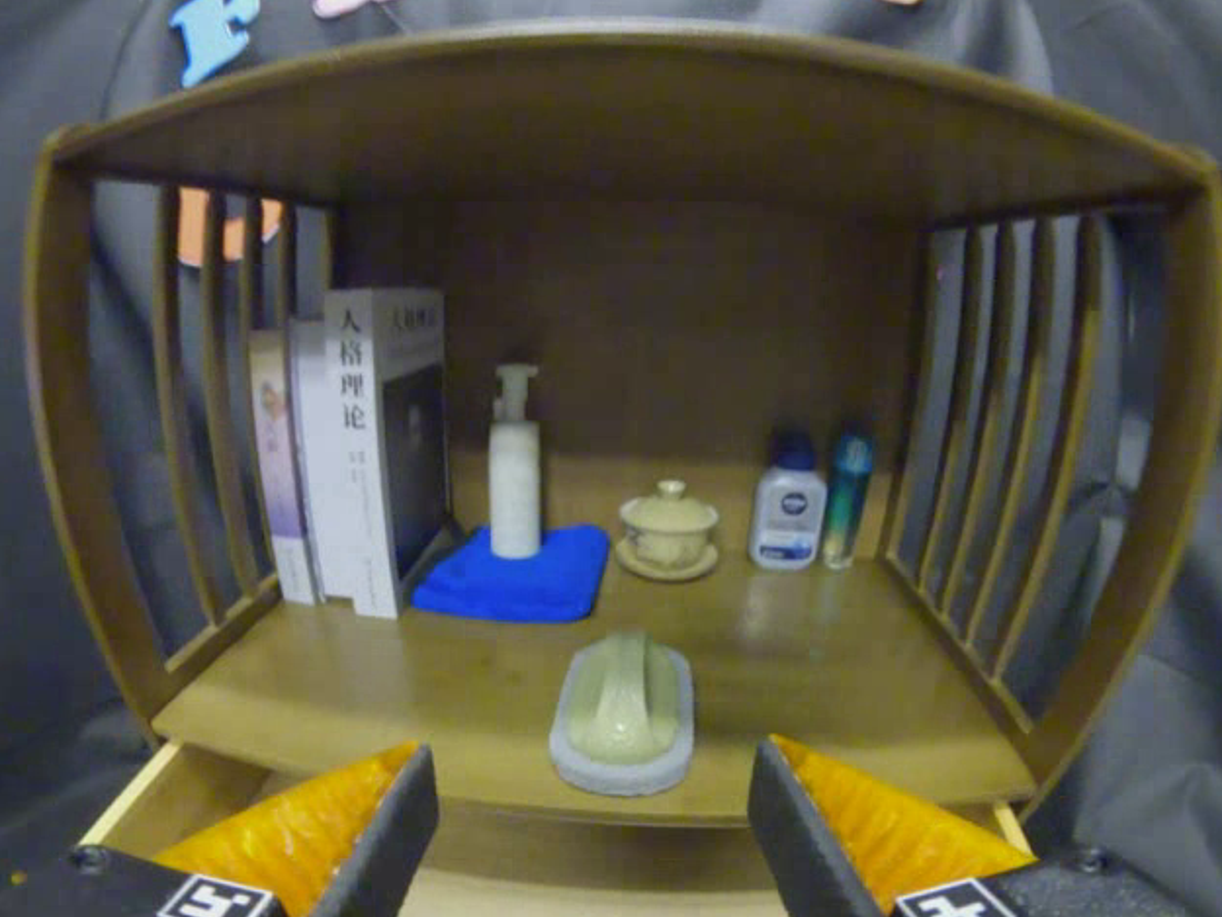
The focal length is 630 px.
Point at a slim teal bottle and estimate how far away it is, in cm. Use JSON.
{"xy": [847, 501], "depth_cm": 54.3}
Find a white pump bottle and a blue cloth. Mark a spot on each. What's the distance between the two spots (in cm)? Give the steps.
White pump bottle: pixel (517, 433), depth ≈ 53.0 cm
Blue cloth: pixel (489, 589), depth ≈ 48.4 cm
Offset in the image plane ≈ 14.7 cm
Depth offset = 53.0 - 48.4 = 4.6 cm
Distance = √(offset in the image plane² + depth offset²) = √(14.7² + 4.6²) = 15.4 cm
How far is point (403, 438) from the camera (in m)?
0.460
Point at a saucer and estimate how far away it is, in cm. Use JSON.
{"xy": [630, 560], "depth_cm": 54.8}
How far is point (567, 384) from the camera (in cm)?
55.0
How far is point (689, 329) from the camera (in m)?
0.522
